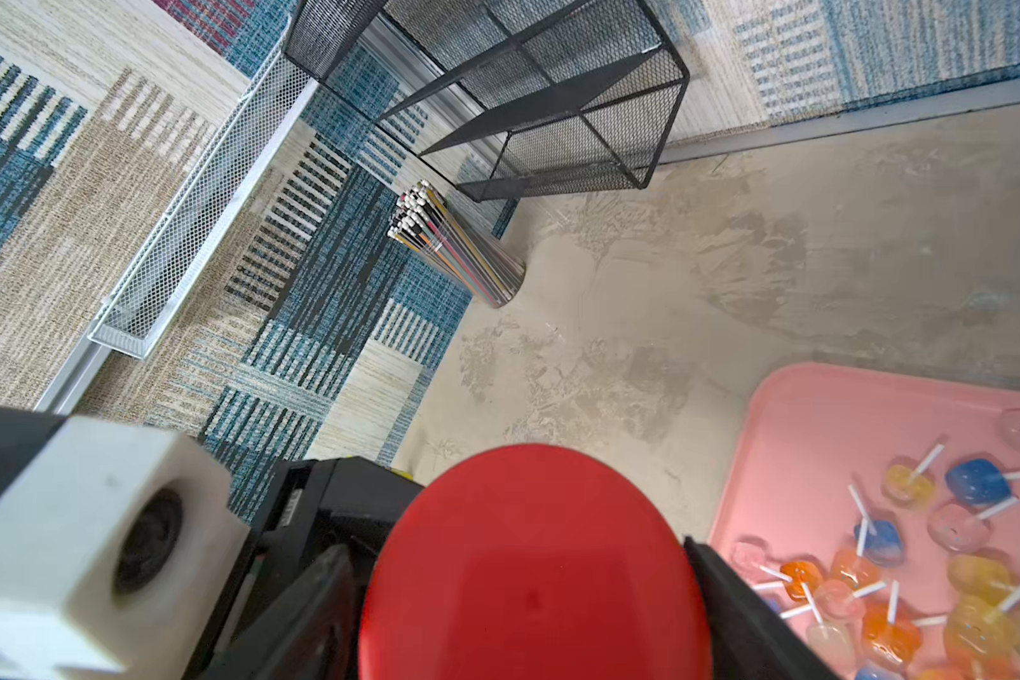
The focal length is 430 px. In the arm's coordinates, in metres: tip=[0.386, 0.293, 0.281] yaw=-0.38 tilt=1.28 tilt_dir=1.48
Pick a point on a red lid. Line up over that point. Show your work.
Red lid: pixel (535, 601)
Spot straight below the gripper: (520, 576)
Error right in the image ≈ 0.012 m
Error up in the image ≈ -0.007 m
Image right, in the arm's axes = (cos(yaw), sin(yaw)) = (cos(-0.38), sin(-0.38)) = (0.929, -0.371)
Image up, in the arm's axes = (-sin(yaw), cos(yaw)) = (0.371, 0.929)
Move = error right × image right + error up × image up = 0.012 × (0.929, -0.371) + (-0.007) × (0.371, 0.929) = (0.009, -0.011) m
Goal = tip + move = (0.386, 0.293) + (0.009, -0.011) = (0.395, 0.282) m
Distance to move = √(0.009² + (-0.011)²) = 0.014 m
Lined up to begin with (within 0.02 m)? 0.014 < 0.02, so yes
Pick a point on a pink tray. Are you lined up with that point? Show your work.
Pink tray: pixel (832, 421)
Spot straight below the gripper: (520, 576)
Error right in the image ≈ 0.051 m
Error up in the image ≈ 0.126 m
Image right, in the arm's axes = (cos(yaw), sin(yaw)) = (cos(-0.38), sin(-0.38)) = (0.929, -0.371)
Image up, in the arm's axes = (-sin(yaw), cos(yaw)) = (0.371, 0.929)
Move = error right × image right + error up × image up = 0.051 × (0.929, -0.371) + 0.126 × (0.371, 0.929) = (0.094, 0.098) m
Goal = tip + move = (0.386, 0.293) + (0.094, 0.098) = (0.480, 0.391) m
Distance to move = √(0.094² + 0.098²) = 0.136 m
Lined up (within 0.02 m)? 0.136 ≥ 0.02, so no
